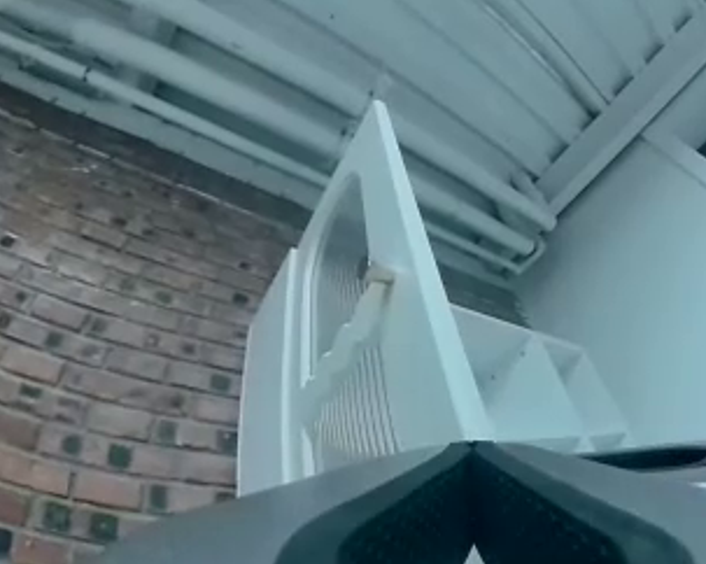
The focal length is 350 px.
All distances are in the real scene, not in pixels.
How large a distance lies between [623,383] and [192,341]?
1429mm

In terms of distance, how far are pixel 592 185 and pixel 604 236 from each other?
12.24 inches

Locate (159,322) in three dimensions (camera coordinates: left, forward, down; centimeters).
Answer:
(41.9, 76.3, 8.7)

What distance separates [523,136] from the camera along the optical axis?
1.486m

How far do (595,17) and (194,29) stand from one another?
4.998ft

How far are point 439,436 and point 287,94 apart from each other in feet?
4.748

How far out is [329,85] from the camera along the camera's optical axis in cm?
98.4

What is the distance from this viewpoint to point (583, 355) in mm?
989

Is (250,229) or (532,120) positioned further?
(532,120)

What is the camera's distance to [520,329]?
87.2cm

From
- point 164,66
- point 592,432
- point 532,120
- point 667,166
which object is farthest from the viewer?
point 532,120

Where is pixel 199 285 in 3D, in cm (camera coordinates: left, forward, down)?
(37.6, 87.9, 0.9)

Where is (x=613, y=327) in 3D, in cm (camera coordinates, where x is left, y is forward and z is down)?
(-105.0, 117.0, 20.1)

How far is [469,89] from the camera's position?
52.86 inches

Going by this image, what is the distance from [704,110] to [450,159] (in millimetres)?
1339

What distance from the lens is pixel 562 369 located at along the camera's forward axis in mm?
1006

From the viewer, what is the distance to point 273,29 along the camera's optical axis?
46.90 inches

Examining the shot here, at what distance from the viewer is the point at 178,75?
3.089ft

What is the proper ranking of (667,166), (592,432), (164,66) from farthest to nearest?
(667,166)
(164,66)
(592,432)

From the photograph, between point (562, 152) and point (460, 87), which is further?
point (562, 152)

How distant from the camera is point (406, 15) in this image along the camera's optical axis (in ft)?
3.759

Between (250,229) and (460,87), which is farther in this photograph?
(460,87)

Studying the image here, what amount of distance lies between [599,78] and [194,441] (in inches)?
78.34
